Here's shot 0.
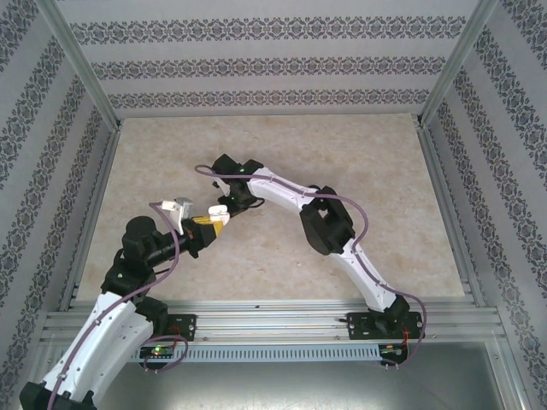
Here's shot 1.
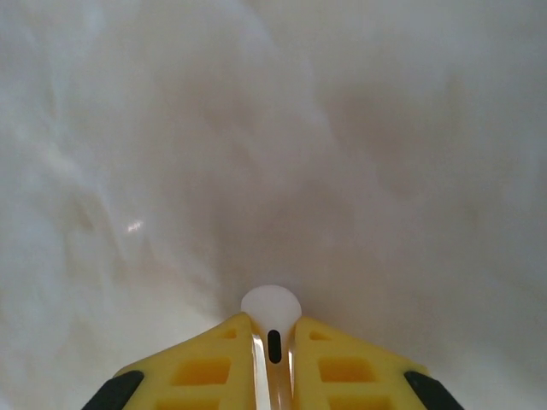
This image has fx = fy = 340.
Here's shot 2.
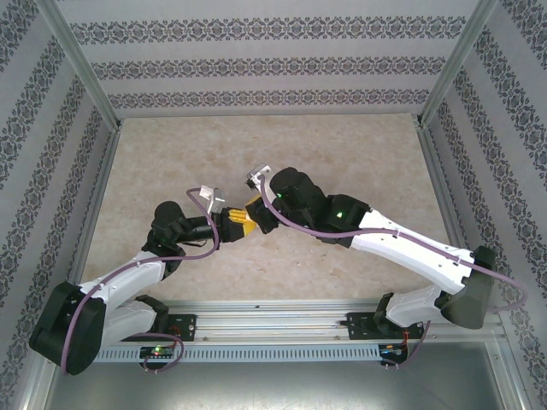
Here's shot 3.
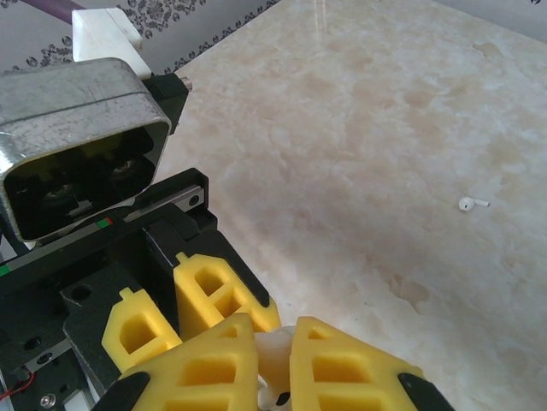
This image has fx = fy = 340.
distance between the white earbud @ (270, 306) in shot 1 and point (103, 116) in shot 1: 7.0 centimetres
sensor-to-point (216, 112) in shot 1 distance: 8.7 centimetres
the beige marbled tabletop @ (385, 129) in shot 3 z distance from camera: 45.7 centimetres
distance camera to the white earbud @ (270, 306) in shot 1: 9.1 centimetres
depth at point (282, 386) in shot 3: 9.2 centimetres
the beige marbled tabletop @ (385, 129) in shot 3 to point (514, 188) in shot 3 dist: 16.7 centimetres
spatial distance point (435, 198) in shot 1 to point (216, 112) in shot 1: 5.9 centimetres
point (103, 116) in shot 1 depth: 9.3 centimetres
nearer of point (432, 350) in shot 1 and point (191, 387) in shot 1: point (191, 387) in shot 1
